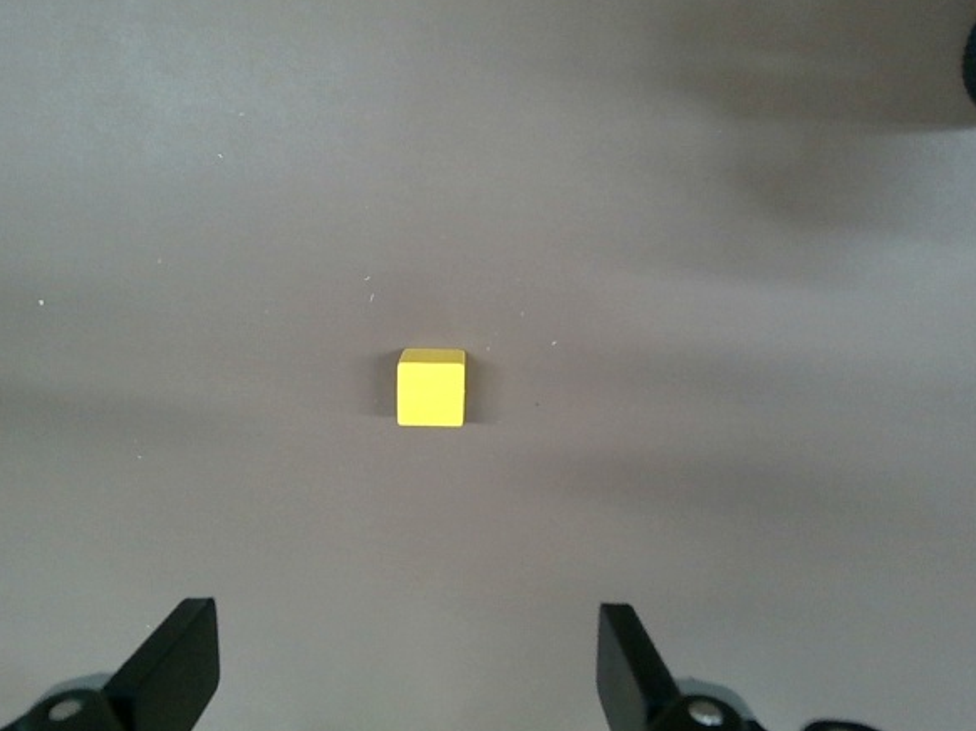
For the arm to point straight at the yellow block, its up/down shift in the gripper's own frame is 1.2 inches up.
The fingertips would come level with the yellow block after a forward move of 12.6 inches.
